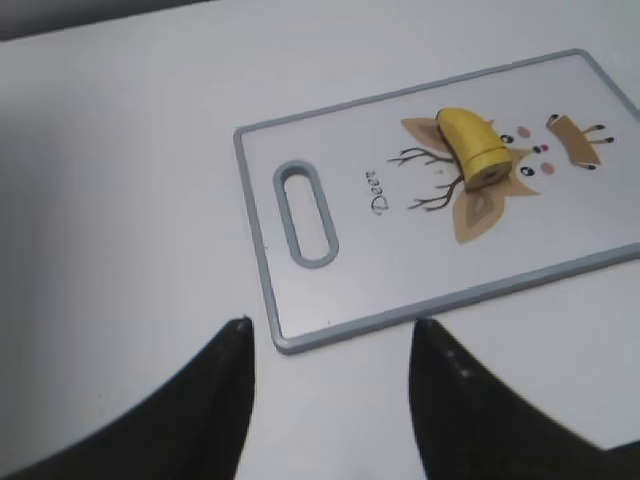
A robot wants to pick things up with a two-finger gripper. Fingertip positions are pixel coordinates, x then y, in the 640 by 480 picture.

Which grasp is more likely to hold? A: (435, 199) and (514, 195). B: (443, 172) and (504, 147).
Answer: B

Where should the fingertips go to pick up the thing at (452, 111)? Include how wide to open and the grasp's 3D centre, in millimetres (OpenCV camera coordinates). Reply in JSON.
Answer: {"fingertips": [[433, 118], [491, 188]], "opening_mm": 90, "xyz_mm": [122, -62, 428]}

